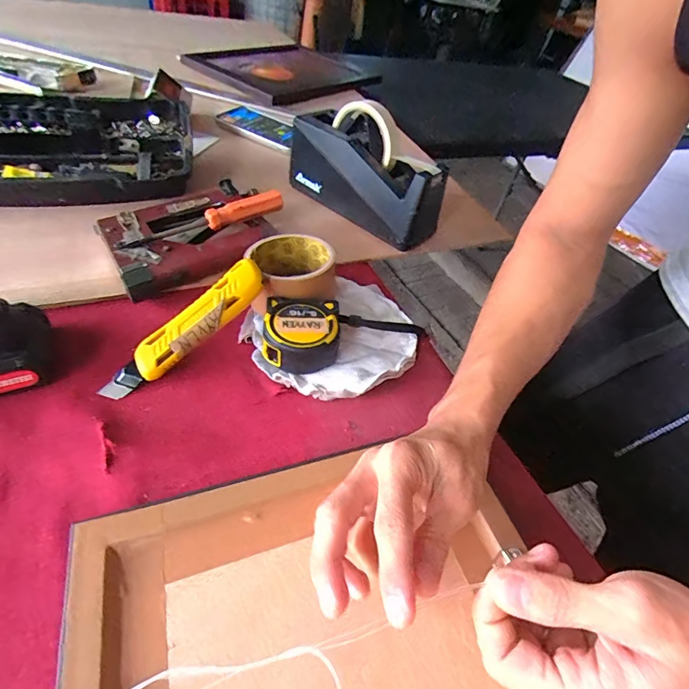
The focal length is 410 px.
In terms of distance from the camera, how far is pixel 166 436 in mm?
312

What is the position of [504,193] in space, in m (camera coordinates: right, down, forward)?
(0.728, -0.685, 1.874)

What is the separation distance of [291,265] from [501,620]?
355 millimetres

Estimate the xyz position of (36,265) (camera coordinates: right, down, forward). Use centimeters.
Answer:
(-31.1, -8.0, 41.5)

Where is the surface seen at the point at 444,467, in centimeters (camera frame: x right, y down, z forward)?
(5.8, 7.1, 23.8)

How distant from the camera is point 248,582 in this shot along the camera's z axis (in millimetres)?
244

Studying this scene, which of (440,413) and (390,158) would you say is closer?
(440,413)

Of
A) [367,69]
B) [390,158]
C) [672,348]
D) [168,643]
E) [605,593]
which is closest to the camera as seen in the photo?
[605,593]

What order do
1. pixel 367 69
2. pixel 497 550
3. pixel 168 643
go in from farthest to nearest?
pixel 367 69 → pixel 497 550 → pixel 168 643

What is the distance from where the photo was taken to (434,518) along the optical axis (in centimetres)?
22.3

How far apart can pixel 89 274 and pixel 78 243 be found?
6.0 cm

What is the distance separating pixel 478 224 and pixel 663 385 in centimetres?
165.6

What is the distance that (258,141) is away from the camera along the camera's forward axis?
26.39 inches

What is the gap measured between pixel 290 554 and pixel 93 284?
12.67 inches

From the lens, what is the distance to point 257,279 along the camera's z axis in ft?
1.165

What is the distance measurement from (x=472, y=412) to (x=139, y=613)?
0.757 ft

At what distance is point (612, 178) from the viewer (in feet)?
0.919

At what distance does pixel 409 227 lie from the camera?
48.5cm

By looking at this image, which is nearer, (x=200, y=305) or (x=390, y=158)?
(x=200, y=305)

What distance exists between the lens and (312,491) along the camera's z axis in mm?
279

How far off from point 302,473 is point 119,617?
127mm

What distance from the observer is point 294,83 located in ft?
2.978

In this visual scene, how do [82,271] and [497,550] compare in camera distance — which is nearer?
[497,550]
